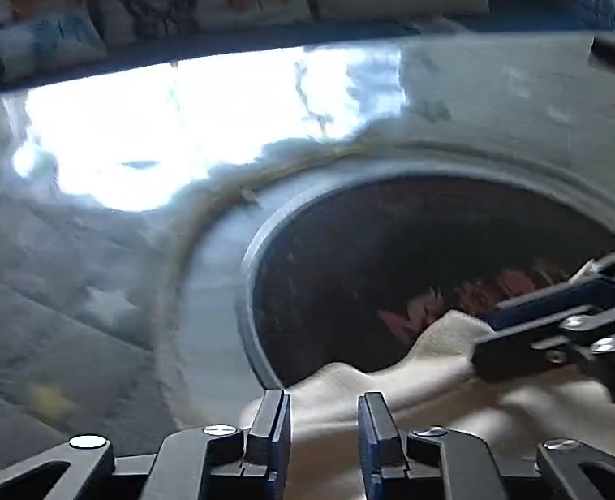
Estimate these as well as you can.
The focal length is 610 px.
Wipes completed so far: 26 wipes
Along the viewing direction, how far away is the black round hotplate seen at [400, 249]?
320 mm.

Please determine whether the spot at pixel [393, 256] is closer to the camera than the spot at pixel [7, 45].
Yes.

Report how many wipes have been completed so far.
So far, 26 wipes have been completed.

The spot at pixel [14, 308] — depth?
269 mm.

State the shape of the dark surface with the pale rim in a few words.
Round, seen as an oval

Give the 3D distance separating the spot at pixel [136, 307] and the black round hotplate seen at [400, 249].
140 mm.

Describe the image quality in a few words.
Blurry, with bright glare

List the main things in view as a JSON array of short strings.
["black gripper jaws", "beige cloth", "dark round surface with red markings", "shiny grey surface with star patterns"]

